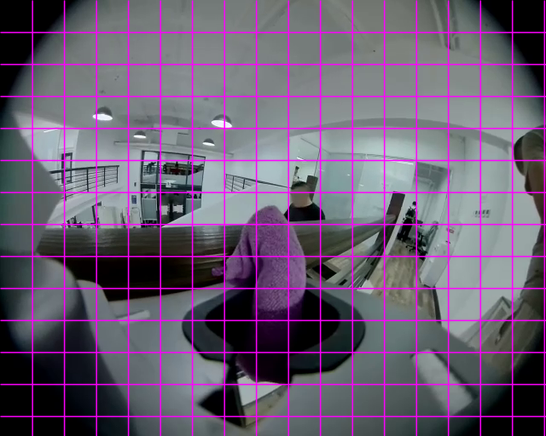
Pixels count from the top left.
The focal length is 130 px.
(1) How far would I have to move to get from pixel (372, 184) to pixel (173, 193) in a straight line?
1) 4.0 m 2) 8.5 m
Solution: 2
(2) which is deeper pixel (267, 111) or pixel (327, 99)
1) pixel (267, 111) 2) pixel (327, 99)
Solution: 1
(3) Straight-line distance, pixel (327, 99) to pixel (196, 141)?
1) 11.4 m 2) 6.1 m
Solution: 2
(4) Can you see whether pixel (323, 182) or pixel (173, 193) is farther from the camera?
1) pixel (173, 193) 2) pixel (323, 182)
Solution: 1
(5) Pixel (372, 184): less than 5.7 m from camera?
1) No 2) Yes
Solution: 2
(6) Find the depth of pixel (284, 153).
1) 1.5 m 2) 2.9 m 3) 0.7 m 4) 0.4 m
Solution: 2
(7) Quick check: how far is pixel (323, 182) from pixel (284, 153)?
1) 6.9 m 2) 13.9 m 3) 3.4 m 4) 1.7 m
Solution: 4
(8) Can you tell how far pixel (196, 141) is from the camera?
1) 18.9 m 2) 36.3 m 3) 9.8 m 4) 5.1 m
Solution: 4
